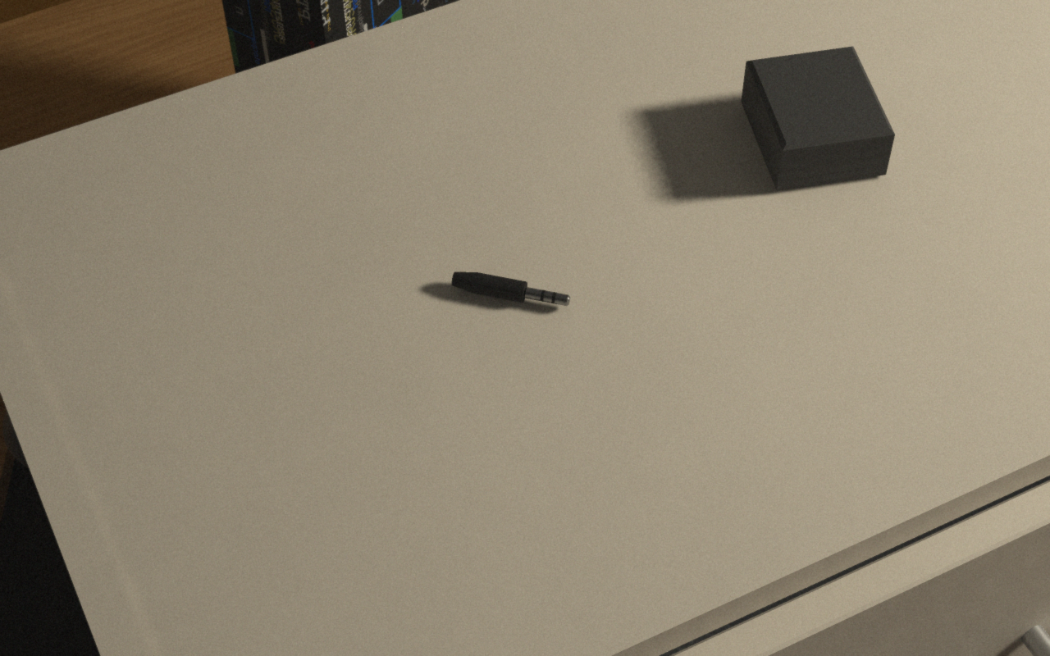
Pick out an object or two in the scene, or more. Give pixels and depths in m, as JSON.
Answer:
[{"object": "plug", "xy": [505, 288], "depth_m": 0.515}]

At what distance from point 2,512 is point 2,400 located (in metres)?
0.066

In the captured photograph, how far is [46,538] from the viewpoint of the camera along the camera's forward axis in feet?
2.883

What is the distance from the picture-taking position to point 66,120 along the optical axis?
1.075 metres

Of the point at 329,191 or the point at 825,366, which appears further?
the point at 329,191

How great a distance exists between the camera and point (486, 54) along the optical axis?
59.1 centimetres

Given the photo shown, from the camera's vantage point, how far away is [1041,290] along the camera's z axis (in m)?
0.521

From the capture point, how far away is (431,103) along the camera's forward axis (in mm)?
575

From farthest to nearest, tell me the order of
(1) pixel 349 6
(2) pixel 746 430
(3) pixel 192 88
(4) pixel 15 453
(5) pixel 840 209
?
(4) pixel 15 453, (1) pixel 349 6, (3) pixel 192 88, (5) pixel 840 209, (2) pixel 746 430

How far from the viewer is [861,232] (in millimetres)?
537

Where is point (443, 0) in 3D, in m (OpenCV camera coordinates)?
(-0.039, -0.157, 0.813)

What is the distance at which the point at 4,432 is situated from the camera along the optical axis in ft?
2.755

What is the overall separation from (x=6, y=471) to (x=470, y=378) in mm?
475

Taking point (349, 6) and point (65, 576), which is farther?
point (65, 576)

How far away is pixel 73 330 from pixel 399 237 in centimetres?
10.4

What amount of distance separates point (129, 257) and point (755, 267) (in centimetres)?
19.6

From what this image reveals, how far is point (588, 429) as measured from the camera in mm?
489

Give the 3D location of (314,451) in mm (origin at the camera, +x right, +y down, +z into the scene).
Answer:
(-60, 35, 485)
